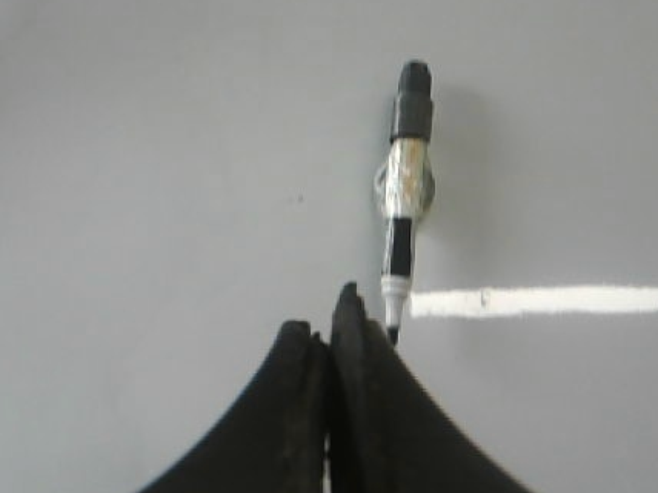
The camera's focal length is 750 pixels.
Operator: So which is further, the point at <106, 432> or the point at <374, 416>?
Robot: The point at <106, 432>.
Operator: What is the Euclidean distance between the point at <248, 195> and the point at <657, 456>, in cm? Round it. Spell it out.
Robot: Twenty-three centimetres.
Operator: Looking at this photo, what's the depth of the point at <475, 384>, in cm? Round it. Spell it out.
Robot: Thirty-seven centimetres.
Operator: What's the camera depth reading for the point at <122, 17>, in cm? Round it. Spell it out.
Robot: Thirty-nine centimetres.
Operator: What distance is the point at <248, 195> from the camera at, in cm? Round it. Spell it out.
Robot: Thirty-eight centimetres.
